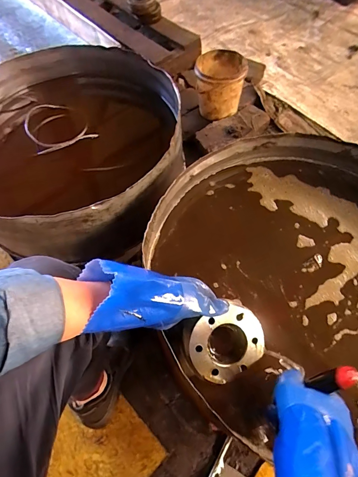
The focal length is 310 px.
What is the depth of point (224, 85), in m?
0.903
